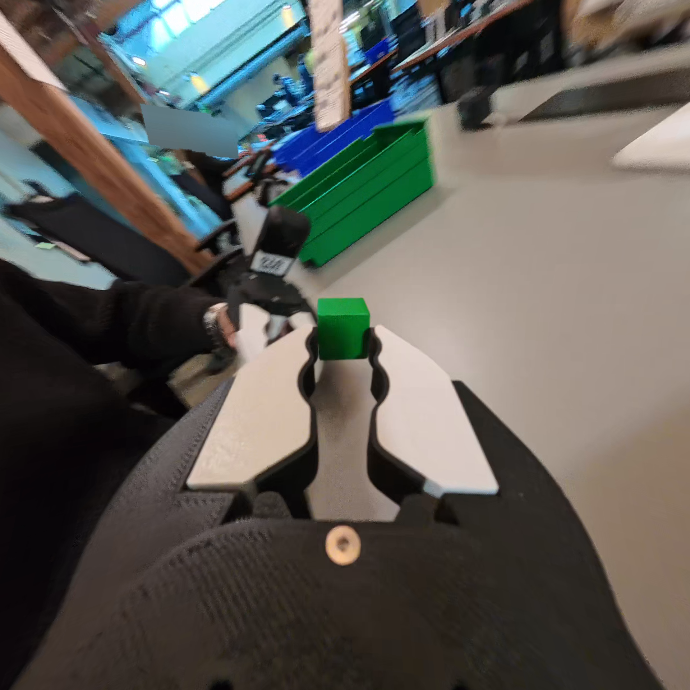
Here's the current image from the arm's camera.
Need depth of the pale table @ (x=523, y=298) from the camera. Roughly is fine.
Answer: 0.28 m
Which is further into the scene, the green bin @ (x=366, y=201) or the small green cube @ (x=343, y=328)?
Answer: the green bin
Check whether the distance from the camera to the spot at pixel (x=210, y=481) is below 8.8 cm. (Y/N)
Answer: Y
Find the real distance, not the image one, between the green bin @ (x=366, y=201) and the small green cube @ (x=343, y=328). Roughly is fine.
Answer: 0.43 m
